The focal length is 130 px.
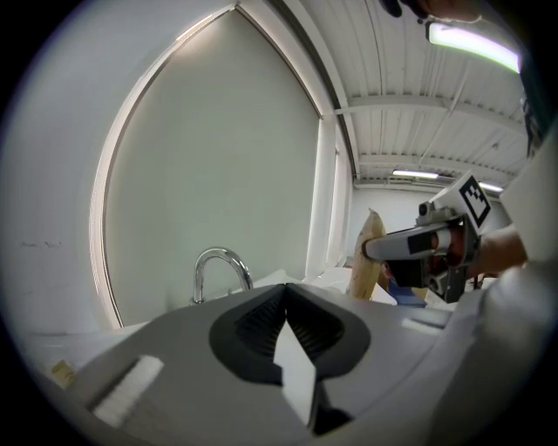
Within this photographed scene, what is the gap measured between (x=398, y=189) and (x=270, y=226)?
453.3cm

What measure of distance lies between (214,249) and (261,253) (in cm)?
53.7

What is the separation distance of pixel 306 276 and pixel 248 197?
1.200 meters

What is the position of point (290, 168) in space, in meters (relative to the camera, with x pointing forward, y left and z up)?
(0.964, -0.079, 0.414)

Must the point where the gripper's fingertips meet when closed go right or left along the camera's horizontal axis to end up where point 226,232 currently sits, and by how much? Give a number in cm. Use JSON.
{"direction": "left", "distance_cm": 24.2}

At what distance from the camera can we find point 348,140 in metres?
2.143

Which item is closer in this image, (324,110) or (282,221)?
(282,221)

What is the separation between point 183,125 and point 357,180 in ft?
14.799

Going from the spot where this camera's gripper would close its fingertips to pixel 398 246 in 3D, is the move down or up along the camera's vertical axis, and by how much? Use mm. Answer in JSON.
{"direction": "up", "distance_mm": 28}

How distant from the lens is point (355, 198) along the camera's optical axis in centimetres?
383.8

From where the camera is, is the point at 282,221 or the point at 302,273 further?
the point at 302,273

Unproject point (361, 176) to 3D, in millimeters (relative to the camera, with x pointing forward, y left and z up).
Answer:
(3632, -2540, 1449)

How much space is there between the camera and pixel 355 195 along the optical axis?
12.621 feet

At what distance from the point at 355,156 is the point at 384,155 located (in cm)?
83.8

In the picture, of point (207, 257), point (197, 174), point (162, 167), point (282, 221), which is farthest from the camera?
point (282, 221)

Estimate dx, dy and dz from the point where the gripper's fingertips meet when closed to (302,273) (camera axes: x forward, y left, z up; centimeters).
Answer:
(128.9, -24.3, -52.3)

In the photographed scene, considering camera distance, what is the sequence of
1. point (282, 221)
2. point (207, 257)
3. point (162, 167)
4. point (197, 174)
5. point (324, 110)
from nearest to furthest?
1. point (207, 257)
2. point (162, 167)
3. point (197, 174)
4. point (282, 221)
5. point (324, 110)

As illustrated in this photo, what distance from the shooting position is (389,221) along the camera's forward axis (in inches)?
130.92

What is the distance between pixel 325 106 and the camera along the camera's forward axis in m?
1.272

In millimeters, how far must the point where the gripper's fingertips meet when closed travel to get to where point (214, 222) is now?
472

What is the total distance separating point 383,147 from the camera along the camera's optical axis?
7.212 feet

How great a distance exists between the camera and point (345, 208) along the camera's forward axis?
246.5cm

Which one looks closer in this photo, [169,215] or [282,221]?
[169,215]

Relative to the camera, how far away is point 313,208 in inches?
56.90

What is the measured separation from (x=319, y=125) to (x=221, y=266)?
1.915 m

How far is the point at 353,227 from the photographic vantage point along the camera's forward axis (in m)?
3.759

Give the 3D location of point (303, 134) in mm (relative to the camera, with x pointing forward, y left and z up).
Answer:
(1112, -224, 842)
